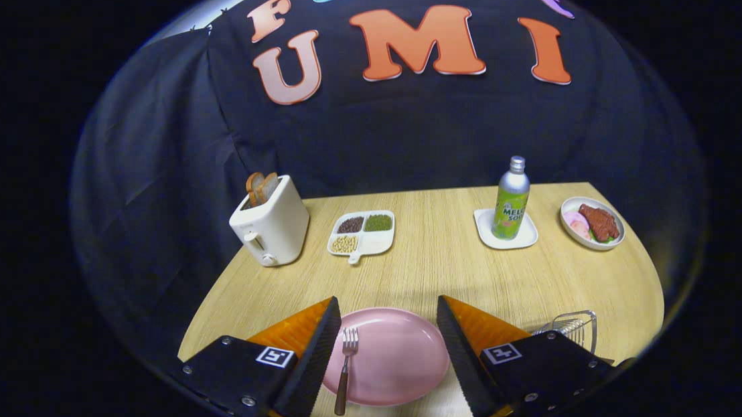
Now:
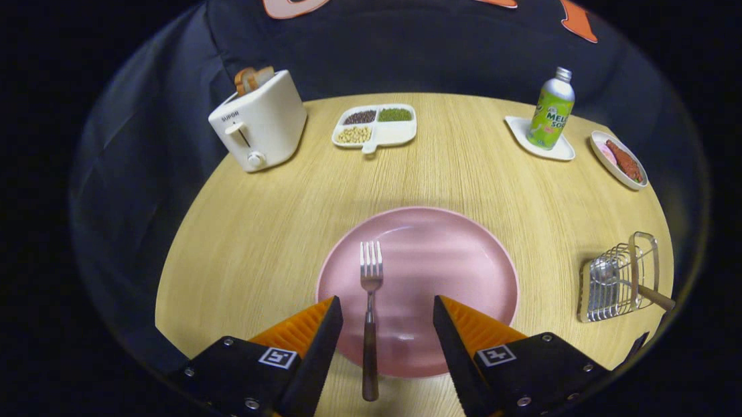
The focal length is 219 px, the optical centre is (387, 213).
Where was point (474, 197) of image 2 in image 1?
[432, 295]
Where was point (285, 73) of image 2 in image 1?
[287, 179]
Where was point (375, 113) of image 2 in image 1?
[362, 220]
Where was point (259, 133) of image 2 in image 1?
[270, 240]
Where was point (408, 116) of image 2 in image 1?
[389, 224]
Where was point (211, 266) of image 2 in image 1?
[234, 334]
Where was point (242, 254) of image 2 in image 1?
[260, 330]
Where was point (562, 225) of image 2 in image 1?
[511, 310]
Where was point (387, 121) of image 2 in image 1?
[371, 230]
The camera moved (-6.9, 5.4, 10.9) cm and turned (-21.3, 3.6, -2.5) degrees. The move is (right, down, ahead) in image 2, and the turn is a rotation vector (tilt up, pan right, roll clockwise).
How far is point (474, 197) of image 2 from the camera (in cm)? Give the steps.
In image 1: (432, 295)
Lens distortion: too large to triangulate
Estimated depth ≈ 28.5 cm
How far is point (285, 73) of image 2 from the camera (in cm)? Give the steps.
In image 1: (287, 179)
Lens distortion: too large to triangulate
Estimated depth ≈ 31.6 cm
